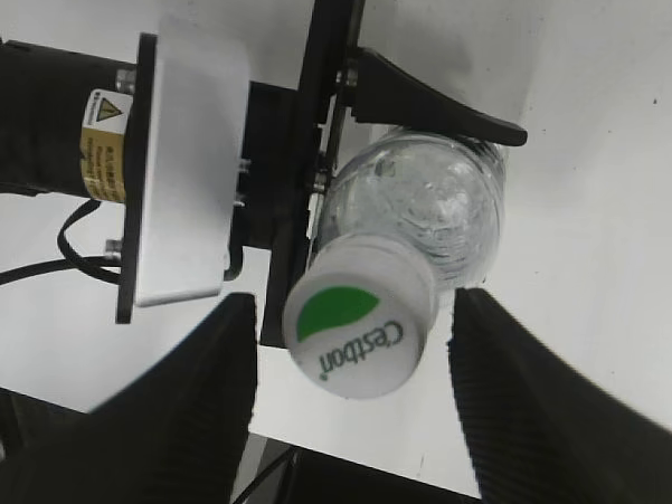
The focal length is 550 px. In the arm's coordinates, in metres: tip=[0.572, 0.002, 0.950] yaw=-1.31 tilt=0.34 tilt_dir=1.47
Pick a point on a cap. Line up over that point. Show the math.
Cap: at (355, 332)
Where the gripper would land: (356, 329)
Error right in the picture ≈ 0.000 m
Error up in the picture ≈ -0.001 m
Picture right, in the arm's axes = (cos(yaw), sin(yaw)) = (cos(-1.31), sin(-1.31)) = (0.258, -0.966)
Picture up, in the arm's axes = (-sin(yaw), cos(yaw)) = (0.966, 0.258)
Move = error right × picture right + error up × picture up = 0.000 × (0.258, -0.966) + (-0.001) × (0.966, 0.258) = (-0.001, 0.000) m
New position = tip + move = (0.572, 0.002) + (-0.001, 0.000) = (0.571, 0.002) m
Length of the move = √((-0.001)² + 0.000²) = 0.001 m
Already lined up (within 0.02 m)? 0.001 < 0.02, so yes
